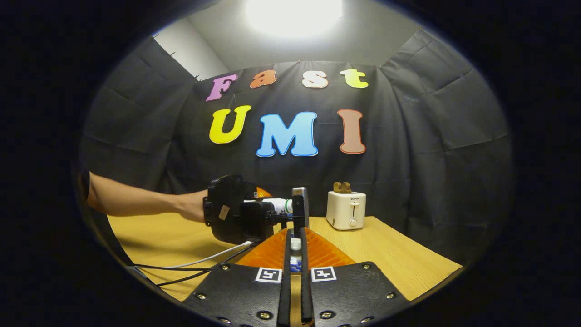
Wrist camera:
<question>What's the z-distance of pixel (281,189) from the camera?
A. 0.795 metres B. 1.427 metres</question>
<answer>A</answer>
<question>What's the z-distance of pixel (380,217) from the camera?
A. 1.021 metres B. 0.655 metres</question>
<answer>B</answer>
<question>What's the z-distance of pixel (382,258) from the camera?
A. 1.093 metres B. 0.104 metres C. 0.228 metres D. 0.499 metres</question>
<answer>C</answer>
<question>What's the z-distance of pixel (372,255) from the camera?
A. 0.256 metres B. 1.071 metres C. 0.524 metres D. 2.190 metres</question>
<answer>A</answer>
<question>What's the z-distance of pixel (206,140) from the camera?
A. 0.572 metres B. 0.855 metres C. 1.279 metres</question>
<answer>B</answer>
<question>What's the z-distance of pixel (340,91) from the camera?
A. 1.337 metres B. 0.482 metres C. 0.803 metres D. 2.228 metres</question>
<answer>C</answer>
